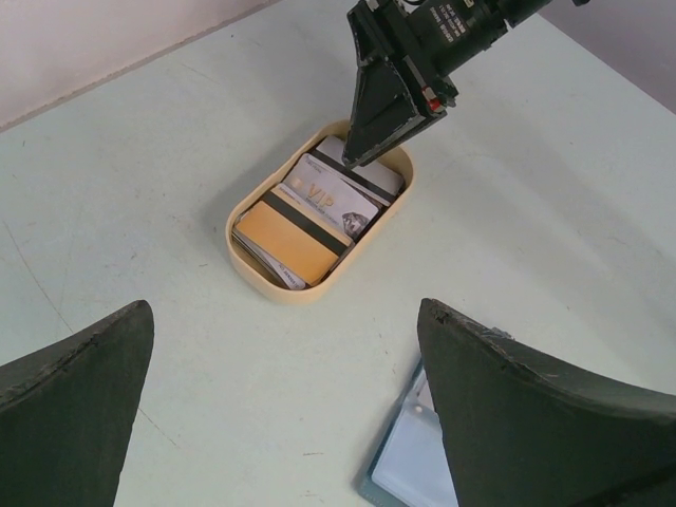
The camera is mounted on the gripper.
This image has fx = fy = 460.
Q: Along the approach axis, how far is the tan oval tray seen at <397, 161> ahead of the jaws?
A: Roughly 10.2 inches.
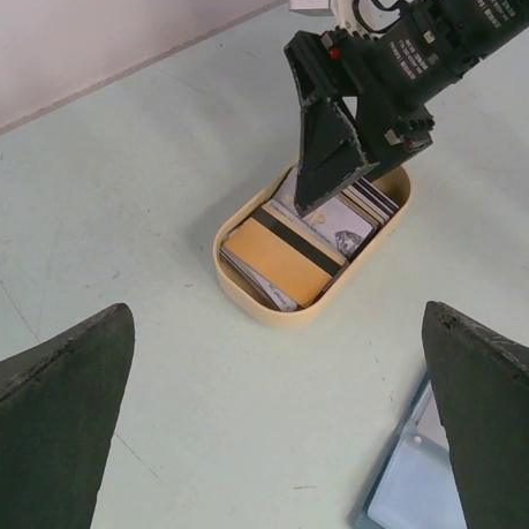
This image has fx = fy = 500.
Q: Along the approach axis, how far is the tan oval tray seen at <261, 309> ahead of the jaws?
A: Roughly 5.0 inches.
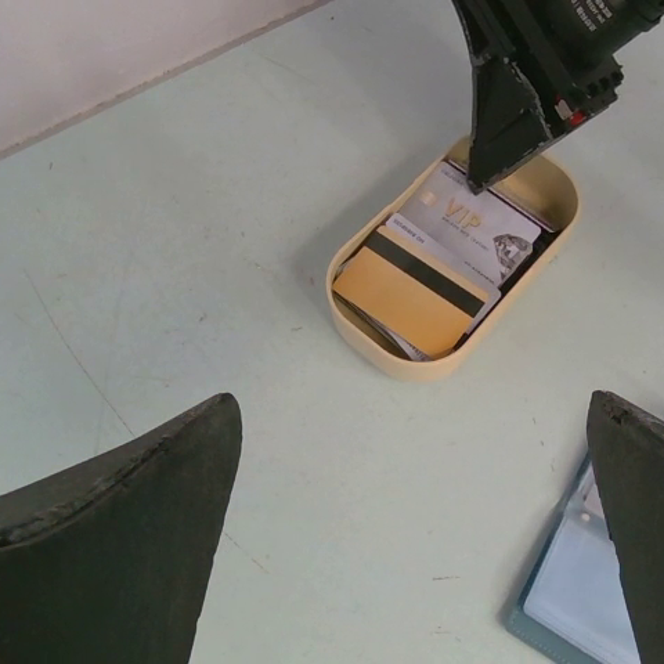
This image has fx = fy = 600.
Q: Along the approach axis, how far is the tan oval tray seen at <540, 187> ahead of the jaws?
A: Roughly 10.8 inches.
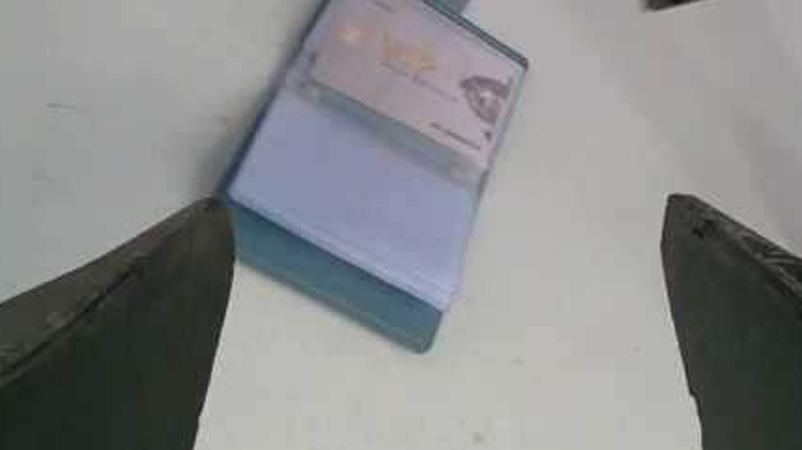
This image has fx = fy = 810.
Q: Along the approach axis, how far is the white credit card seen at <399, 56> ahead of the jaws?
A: Roughly 6.5 inches.
